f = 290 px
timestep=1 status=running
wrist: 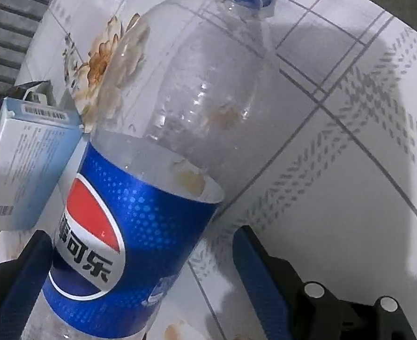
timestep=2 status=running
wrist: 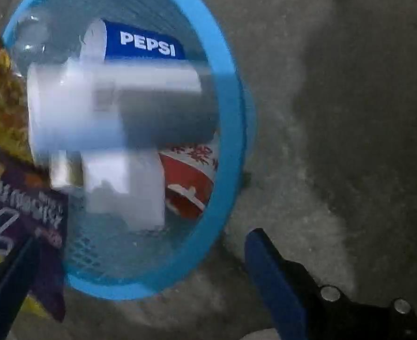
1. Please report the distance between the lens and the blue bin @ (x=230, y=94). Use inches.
4.7
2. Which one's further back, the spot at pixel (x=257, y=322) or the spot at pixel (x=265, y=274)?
spot at pixel (x=257, y=322)
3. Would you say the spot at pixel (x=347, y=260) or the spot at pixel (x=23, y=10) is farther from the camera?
spot at pixel (x=347, y=260)
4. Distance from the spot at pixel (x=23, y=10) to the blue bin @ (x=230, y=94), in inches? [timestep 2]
7.5
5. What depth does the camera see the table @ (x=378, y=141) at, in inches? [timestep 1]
3.7
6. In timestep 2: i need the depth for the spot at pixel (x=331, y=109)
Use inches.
11.6
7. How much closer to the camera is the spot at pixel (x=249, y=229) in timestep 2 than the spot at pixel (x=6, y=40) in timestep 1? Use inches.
52.8
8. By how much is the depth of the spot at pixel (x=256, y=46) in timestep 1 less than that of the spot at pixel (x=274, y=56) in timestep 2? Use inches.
7.6
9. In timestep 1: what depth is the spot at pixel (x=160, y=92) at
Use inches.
3.8
